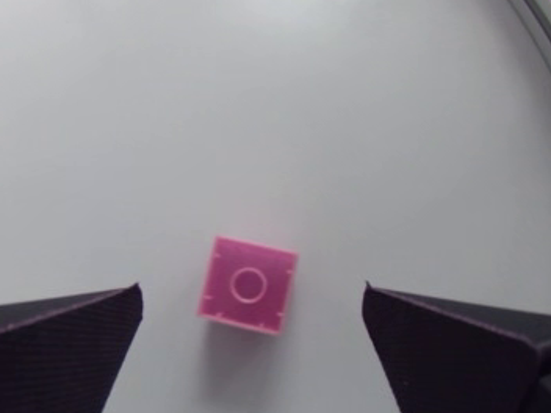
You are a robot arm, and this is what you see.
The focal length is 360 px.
1. the brick, width
3.1 centimetres, roughly.
2. What depth would a depth sensor at the camera report for the brick?
Approximately 13.1 centimetres.
